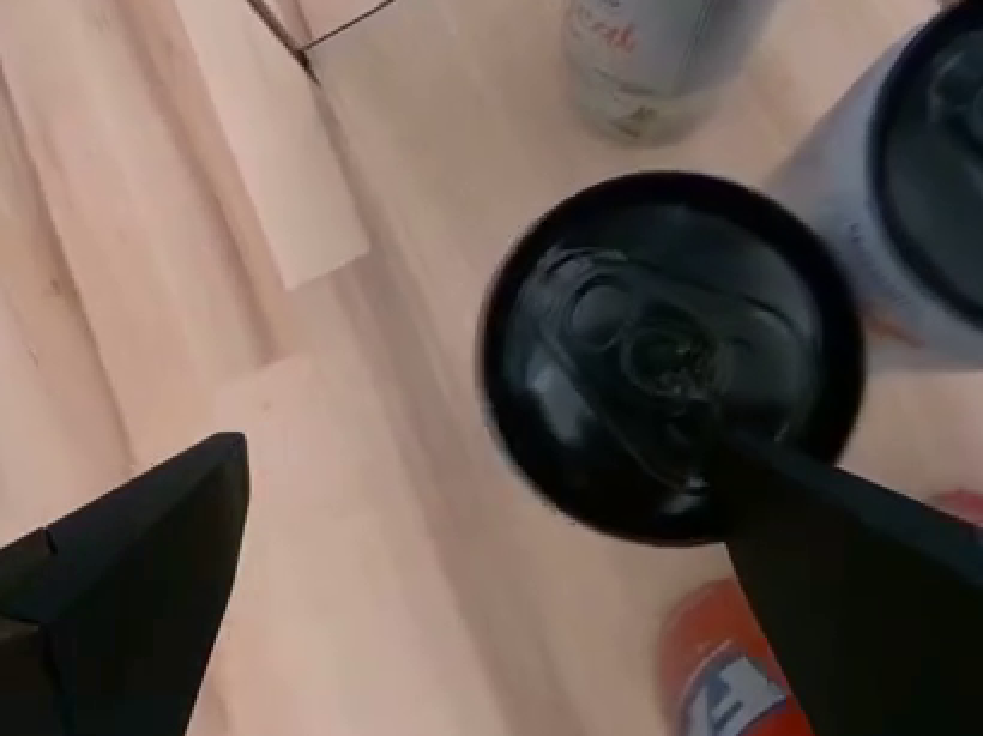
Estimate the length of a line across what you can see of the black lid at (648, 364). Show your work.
Physical span: about 5.4 cm
Opposite edges: (511, 457), (824, 248)
Span in the image = sqrt((824 - 511)^2 + (457 - 248)^2) = 376 px
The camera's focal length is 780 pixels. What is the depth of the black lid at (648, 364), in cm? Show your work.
Distance = focal length * physical span / span in the image = 780 * 5.4 / 376 = 11.2 cm
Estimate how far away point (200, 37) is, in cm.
35.5
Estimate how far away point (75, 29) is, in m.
0.368
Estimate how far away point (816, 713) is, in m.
0.085
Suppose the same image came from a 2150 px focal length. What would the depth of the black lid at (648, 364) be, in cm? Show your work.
Distance = focal length * physical span / span in the image = 2150 * 5.4 / 376 = 30.9 cm
